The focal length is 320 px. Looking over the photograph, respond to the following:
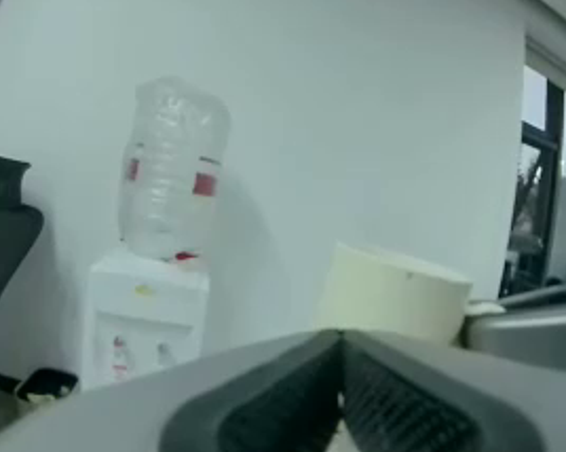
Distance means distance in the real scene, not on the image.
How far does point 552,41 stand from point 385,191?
1883mm

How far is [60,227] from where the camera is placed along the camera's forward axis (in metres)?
1.084

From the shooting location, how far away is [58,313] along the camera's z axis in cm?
111.7

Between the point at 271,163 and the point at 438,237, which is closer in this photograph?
the point at 271,163

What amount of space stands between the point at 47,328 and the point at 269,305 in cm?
88.1

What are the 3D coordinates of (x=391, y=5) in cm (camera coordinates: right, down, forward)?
(50.2, -104.6, 122.7)

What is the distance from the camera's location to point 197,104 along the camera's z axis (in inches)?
29.56

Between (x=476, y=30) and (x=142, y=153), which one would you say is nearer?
(x=142, y=153)

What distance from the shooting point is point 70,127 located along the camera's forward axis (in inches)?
41.23

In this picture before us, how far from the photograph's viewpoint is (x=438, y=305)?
0.148 metres

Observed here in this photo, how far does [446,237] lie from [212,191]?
113.7 centimetres

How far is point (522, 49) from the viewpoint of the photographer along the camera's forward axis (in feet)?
4.676

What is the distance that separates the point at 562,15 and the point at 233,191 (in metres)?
2.416

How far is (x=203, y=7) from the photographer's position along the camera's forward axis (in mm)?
1081

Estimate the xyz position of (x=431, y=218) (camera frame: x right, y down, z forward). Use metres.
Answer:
(0.692, -0.022, 1.386)

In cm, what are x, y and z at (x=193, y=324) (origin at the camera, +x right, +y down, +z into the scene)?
(-21.9, 24.1, 77.0)

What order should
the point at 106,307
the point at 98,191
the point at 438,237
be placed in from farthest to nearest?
the point at 438,237 > the point at 98,191 > the point at 106,307

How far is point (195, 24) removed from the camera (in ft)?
3.562

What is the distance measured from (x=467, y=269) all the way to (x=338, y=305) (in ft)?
5.229

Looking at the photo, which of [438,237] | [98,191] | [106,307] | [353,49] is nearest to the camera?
[106,307]

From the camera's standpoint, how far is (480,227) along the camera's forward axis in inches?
57.45

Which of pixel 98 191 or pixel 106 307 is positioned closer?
pixel 106 307

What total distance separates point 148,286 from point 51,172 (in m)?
0.708
